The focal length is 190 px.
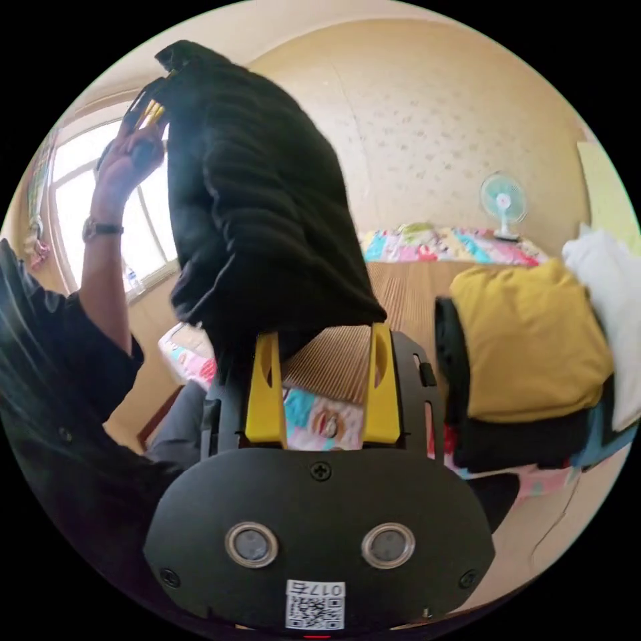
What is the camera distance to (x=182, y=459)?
275 millimetres

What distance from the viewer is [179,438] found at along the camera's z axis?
32.1 cm
